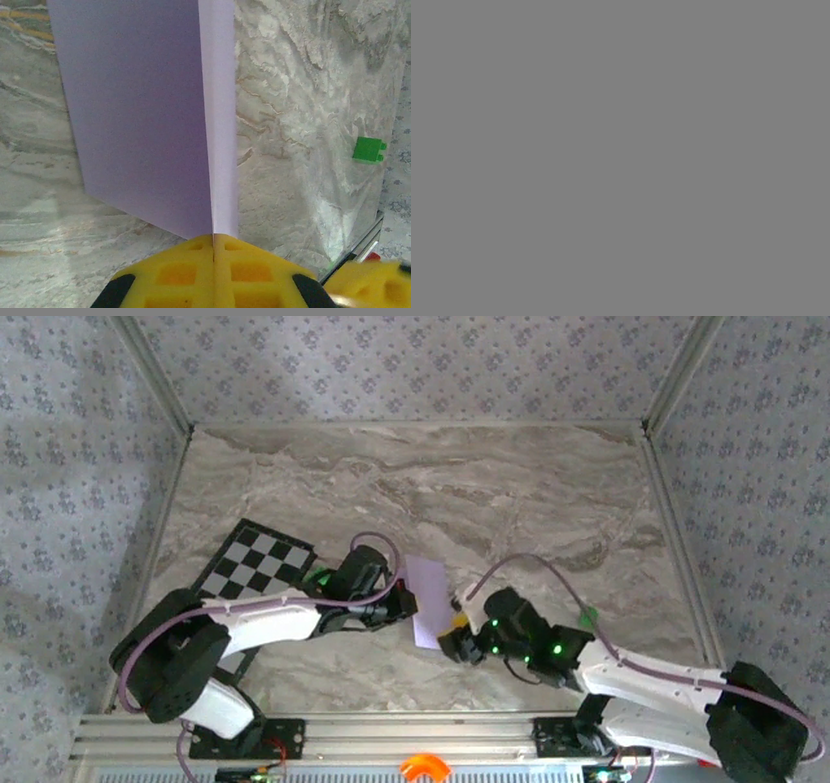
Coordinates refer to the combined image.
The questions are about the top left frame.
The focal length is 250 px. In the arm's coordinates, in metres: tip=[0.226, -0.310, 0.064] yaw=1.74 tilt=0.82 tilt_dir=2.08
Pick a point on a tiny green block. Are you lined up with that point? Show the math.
Tiny green block: at (369, 149)
Spot straight below the gripper: (142, 209)
Offset right in the picture ≈ 0.326 m
Offset up in the picture ≈ -0.008 m (measured in the arm's xy plane; from this camera angle, the point appears above the landing spot)
Picture right, in the arm's axes = (cos(yaw), sin(yaw)) = (cos(1.74), sin(1.74)) = (-0.168, 0.986)
Picture up, in the arm's axes = (-sin(yaw), cos(yaw)) = (-0.986, -0.168)
Move = offset right · picture right + offset up · picture up = 0.326 · (-0.168, 0.986) + (-0.008) · (-0.986, -0.168) = (-0.047, 0.323) m
Target = tip + move = (0.226, -0.310) + (-0.047, 0.323) = (0.179, 0.013) m
Distance to move = √((-0.047)² + 0.323²) = 0.326 m
Lined up (within 0.02 m)? 0.326 ≥ 0.02, so no
